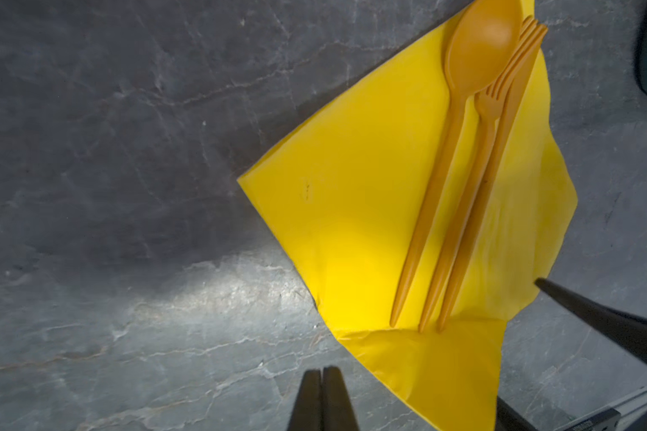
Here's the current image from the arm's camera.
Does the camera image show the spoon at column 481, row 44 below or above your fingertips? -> above
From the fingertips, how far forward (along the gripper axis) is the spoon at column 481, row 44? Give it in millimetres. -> 107
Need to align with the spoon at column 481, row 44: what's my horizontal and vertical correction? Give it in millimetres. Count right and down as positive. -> +87, -99
